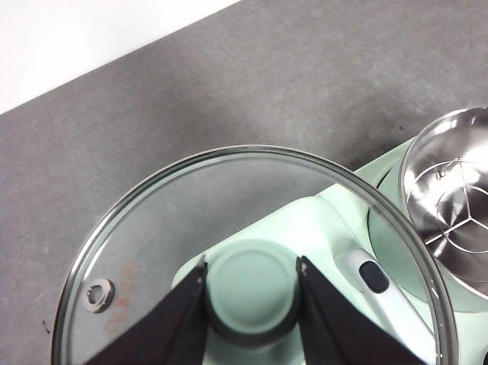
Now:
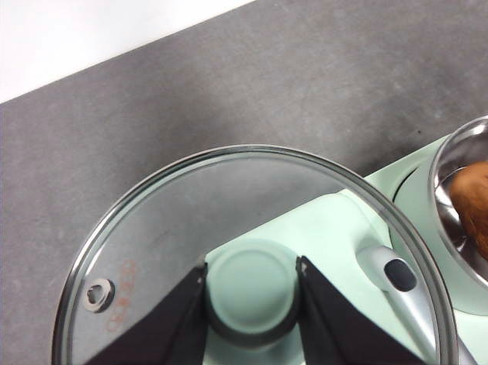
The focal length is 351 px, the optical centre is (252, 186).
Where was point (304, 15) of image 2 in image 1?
[281, 16]
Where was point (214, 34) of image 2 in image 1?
[192, 41]
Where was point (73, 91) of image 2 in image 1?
[54, 106]
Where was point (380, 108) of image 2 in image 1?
[360, 106]
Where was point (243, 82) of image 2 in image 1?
[222, 87]
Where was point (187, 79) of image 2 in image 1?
[166, 87]
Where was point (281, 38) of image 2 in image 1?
[259, 41]
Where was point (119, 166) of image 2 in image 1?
[101, 178]
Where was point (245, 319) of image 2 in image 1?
moved
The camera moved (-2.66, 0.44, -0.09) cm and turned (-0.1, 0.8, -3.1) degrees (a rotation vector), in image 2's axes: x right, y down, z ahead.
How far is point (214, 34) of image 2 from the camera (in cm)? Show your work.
In image 1: (192, 41)
Lens distortion: small
With the camera's turn undone = (192, 41) rotated by (0.1, -0.8, 3.1) degrees = (195, 37)
Parallax in x = 195 - 214 = -19 px
Pixels from centre = 195 - 252 = -57 px
Depth = (focal length · move right - pixels from centre · move ahead) / parallax = (351 · (-2.66) - (-57) · (-0.09)) / (-19) = (-933.66 - 5.13) / (-19) = -938.79 / (-19) = 49.4 cm
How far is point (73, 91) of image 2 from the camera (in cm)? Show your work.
In image 1: (54, 106)
Lens distortion: small
With the camera's turn undone = (54, 106) rotated by (0.1, -0.8, 3.1) degrees = (52, 94)
Parallax in x = 52 - 73 = -21 px
Pixels from centre = 52 - 252 = -200 px
Depth = (focal length · move right - pixels from centre · move ahead) / parallax = (351 · (-2.66) - (-200) · (-0.09)) / (-21) = (-933.66 - 18) / (-21) = -951.66 / (-21) = 45.3 cm
